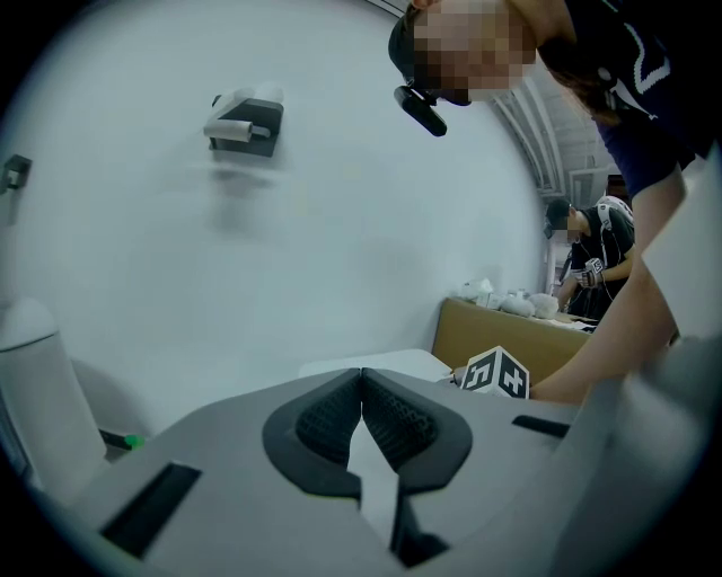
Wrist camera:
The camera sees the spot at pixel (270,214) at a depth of 39.5 cm.
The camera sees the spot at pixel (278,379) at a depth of 45.2 cm.
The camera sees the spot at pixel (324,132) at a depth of 41.3 cm.
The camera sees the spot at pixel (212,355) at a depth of 35.9 cm.
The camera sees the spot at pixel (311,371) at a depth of 36.4 cm.
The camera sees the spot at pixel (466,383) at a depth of 18.4 cm.
